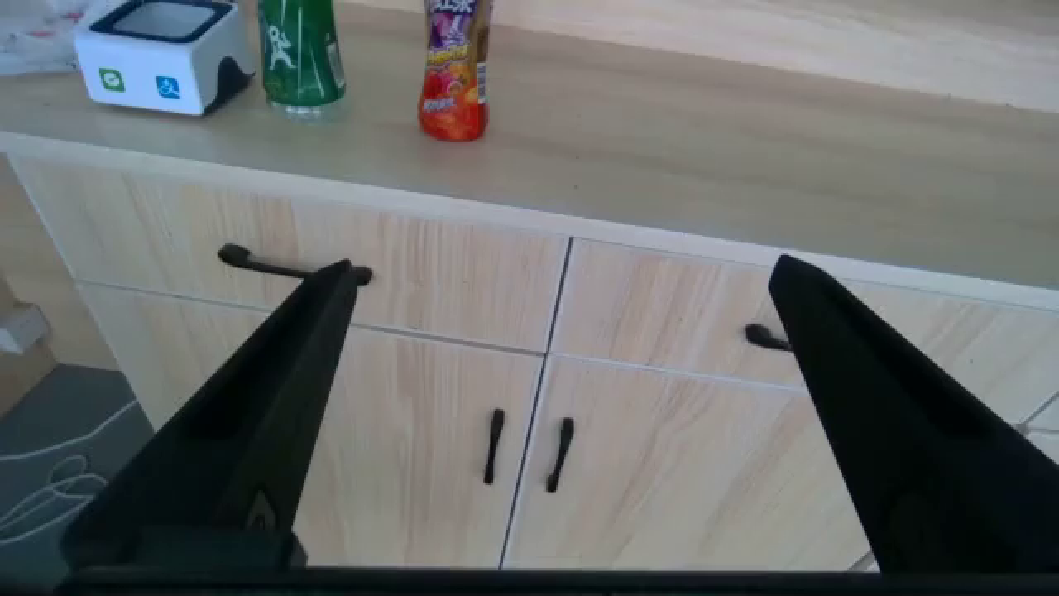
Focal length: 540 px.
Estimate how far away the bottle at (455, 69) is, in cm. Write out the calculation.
True span ≈ 5.0 cm
Edges: (425, 69), (484, 70)
Span in the image = √((484 − 425)² + (70 − 69)²) = 59 px
Depth = focal length × true span ÷ span in the image = 540 × 5.0 ÷ 59 = 45.8 cm
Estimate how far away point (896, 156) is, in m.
0.565
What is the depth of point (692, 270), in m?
0.432
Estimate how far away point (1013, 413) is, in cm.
54.1
